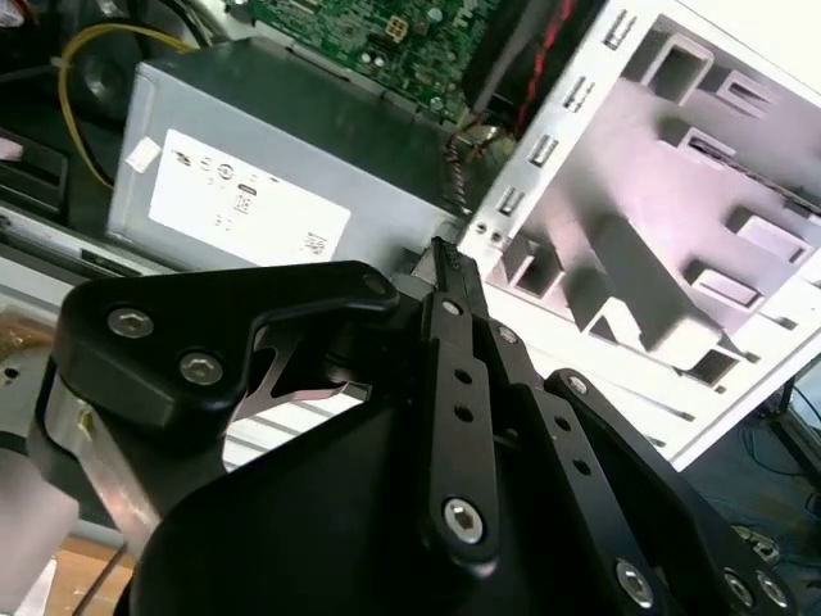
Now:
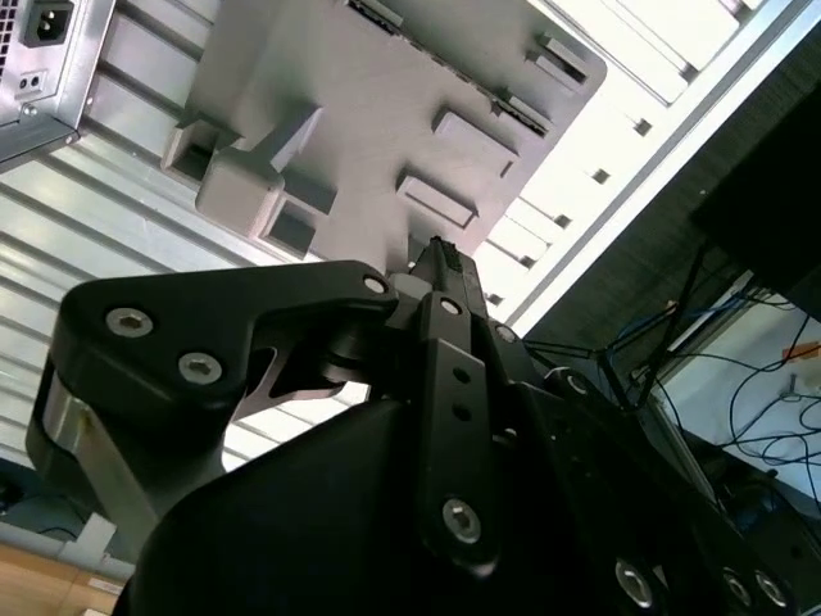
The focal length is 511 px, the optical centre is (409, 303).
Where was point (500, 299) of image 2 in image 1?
[759, 358]
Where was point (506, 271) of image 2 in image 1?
[768, 335]
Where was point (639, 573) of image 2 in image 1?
on the gripper
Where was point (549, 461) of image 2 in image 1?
on the gripper
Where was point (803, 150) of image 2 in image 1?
out of view
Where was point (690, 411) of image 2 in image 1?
out of view
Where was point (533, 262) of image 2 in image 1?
[794, 325]
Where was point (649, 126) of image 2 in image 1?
out of view
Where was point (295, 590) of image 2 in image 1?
on the gripper
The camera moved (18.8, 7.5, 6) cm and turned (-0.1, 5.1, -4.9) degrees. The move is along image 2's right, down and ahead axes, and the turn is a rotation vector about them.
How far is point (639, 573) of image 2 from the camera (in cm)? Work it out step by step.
Same point in image 1: it moves with the camera, so can't triangulate
Estimated depth ≈ 7.0 cm
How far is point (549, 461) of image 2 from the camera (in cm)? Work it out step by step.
Same point in image 1: it moves with the camera, so can't triangulate
Estimated depth ≈ 8.5 cm
